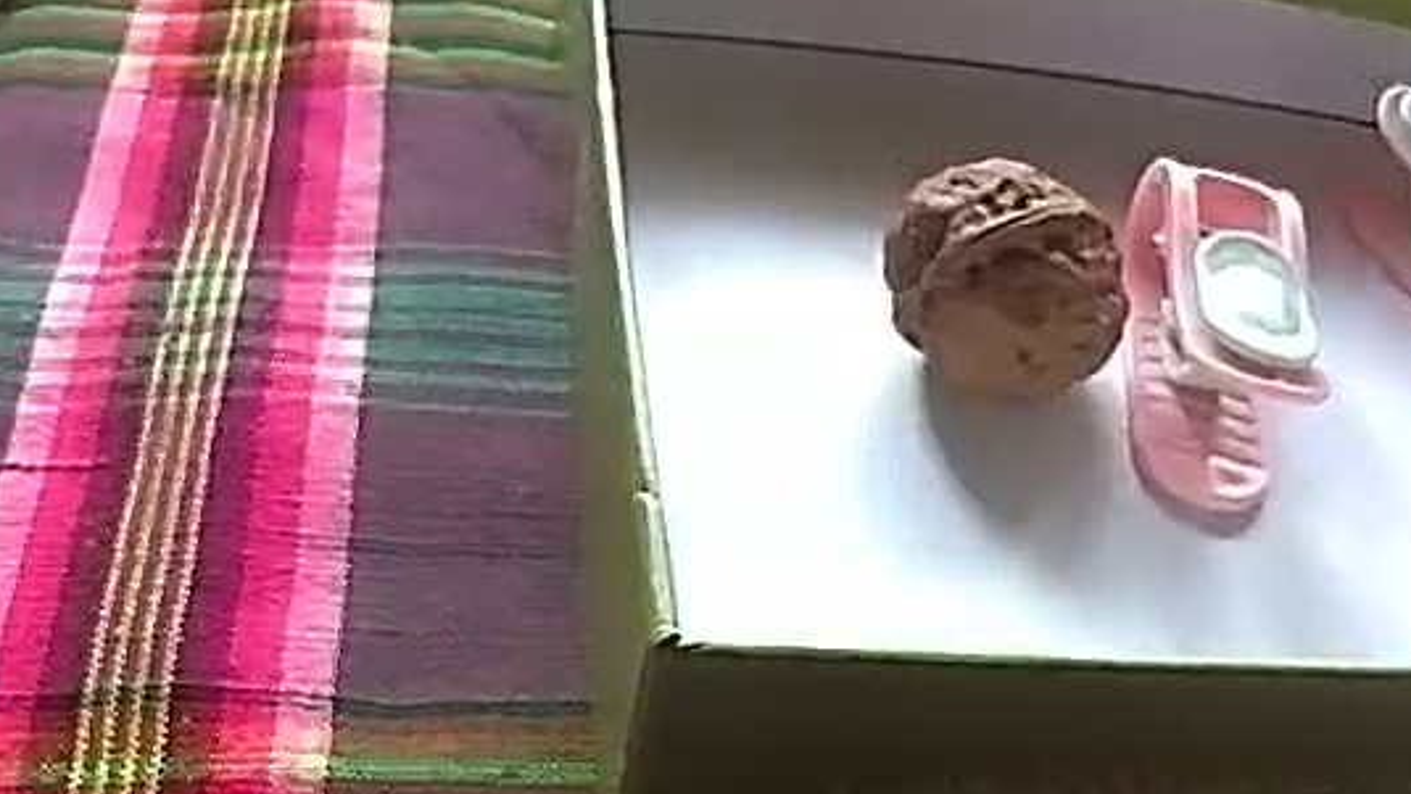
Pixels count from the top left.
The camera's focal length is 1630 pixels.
Question: If the camera rolled a full turn around its lens axis, which side of the image would the walnut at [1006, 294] be on, right or left?
Answer: Right

Question: If this photo were flipped horizontally, which side would the walnut be on, left or right?
Answer: Left

